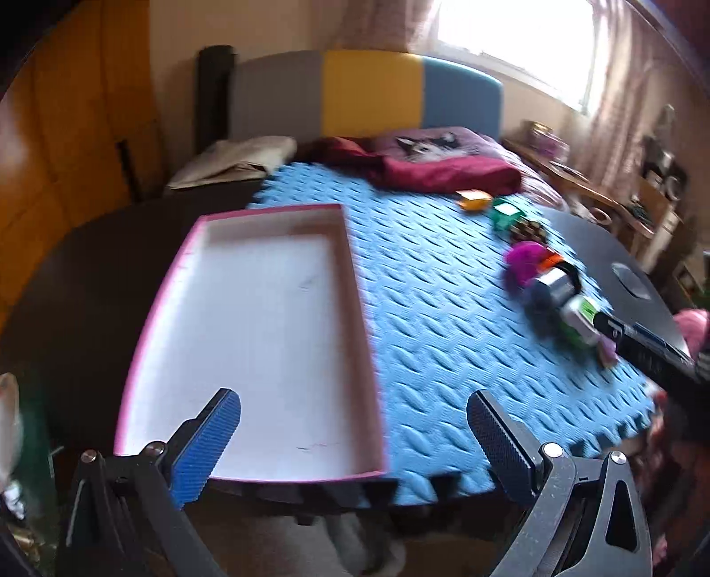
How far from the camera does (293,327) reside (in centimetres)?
23.3

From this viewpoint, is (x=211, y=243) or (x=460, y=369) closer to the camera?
(x=460, y=369)

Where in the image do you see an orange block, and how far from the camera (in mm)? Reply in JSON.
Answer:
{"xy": [474, 199], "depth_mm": 390}

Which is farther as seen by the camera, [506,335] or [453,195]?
[453,195]

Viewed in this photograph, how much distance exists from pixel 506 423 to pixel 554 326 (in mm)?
249

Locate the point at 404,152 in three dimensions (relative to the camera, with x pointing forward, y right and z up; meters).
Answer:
(0.754, 0.164, 0.505)

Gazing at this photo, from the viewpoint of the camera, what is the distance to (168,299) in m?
0.222

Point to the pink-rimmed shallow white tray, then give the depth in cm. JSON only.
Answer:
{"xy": [249, 337], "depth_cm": 22.4}

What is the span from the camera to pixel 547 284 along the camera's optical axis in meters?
0.239

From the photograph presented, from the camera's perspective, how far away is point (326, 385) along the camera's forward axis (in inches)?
7.86

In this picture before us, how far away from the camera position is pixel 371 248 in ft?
1.035

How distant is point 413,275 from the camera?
287mm

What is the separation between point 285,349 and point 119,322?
0.812ft

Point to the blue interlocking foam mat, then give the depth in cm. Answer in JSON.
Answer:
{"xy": [435, 311], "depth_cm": 25.6}

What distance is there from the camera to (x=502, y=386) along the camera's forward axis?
0.204m

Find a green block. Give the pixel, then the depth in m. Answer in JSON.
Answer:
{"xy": [506, 214], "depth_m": 0.350}

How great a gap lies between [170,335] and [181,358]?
0.033m

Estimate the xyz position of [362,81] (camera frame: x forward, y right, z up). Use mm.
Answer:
(740, 38, 840)

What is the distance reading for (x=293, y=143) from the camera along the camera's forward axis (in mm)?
748

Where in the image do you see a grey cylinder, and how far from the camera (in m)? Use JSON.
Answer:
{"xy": [548, 291], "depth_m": 0.239}

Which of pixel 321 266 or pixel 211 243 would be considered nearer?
pixel 321 266

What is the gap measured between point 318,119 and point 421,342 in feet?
3.184
